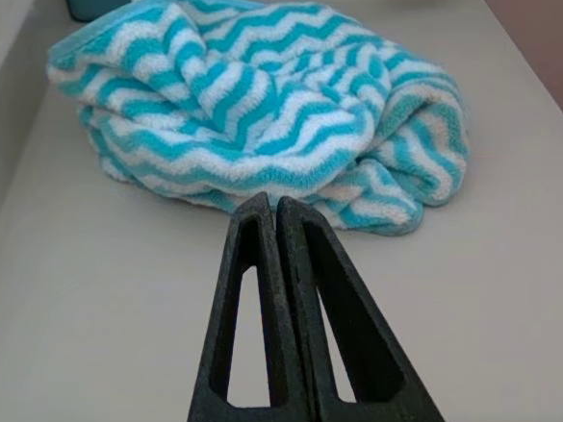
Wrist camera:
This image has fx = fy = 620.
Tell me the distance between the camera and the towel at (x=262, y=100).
31.2 cm.
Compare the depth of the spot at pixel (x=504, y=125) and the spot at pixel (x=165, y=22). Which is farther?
The spot at pixel (x=504, y=125).
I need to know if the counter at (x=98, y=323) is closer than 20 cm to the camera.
No.
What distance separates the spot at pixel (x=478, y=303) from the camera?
32.3 cm.
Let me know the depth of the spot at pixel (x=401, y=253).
34.7 cm.
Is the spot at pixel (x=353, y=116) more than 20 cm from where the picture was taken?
Yes.
